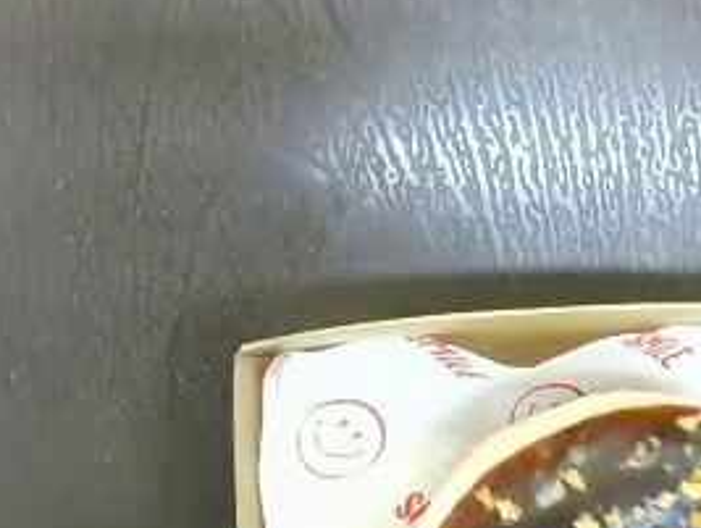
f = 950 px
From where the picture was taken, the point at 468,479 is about one hundred seventy-three millimetres away.
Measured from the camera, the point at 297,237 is one hundred ninety-two millimetres away.
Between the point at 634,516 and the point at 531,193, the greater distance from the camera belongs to the point at 531,193.
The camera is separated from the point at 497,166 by one hundred eighty-nine millimetres.
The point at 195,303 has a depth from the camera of one hundred ninety-four millimetres.
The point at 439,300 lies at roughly one hundred ninety-four millimetres from the camera.
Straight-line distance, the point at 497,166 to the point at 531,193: nine millimetres.
